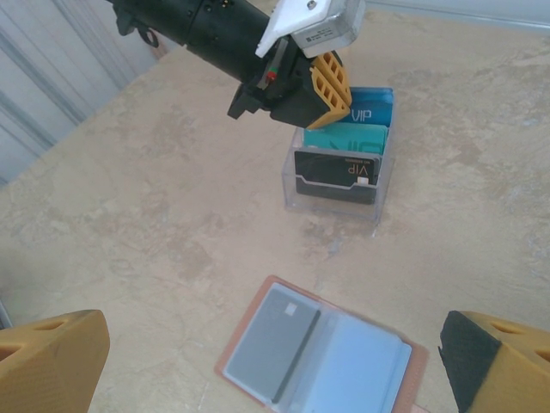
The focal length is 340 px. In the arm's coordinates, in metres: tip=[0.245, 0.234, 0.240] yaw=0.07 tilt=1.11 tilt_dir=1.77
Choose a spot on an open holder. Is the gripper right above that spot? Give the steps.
Open holder: at (344, 370)
Where the gripper would land: (345, 406)
Offset right in the image ≈ 0.002 m
Offset up in the image ≈ 0.026 m
Image right, in the arm's axes = (cos(yaw), sin(yaw)) = (cos(0.07), sin(0.07)) = (0.998, 0.070)
Image up, in the arm's axes = (-sin(yaw), cos(yaw)) = (-0.070, 0.998)
Move = offset right * image right + offset up * image up = 0.002 * (0.998, 0.070) + 0.026 * (-0.070, 0.998) = (0.000, 0.026) m
Target = tip + move = (0.245, 0.234) + (0.000, 0.026) = (0.245, 0.260) m
Length of the move = sqrt(0.000^2 + 0.026^2) = 0.026 m
Lined up (within 0.02 m)? 0.026 >= 0.02, so no
